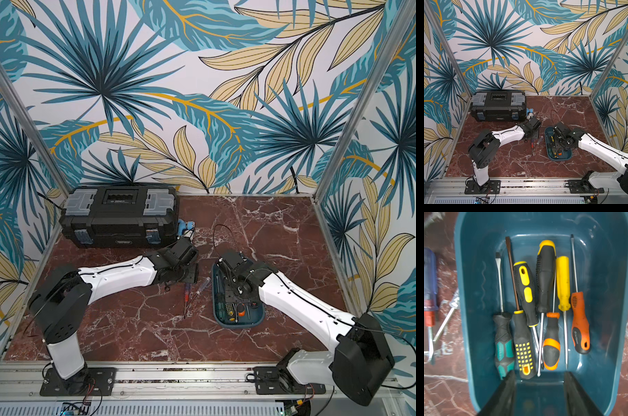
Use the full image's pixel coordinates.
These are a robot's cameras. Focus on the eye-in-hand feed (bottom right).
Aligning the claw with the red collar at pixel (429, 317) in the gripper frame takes 16 cm left and 0 cm up.
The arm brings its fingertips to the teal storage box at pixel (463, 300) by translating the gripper 8 cm left, 5 cm up and 4 cm forward.
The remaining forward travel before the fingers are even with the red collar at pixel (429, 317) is 8 cm.
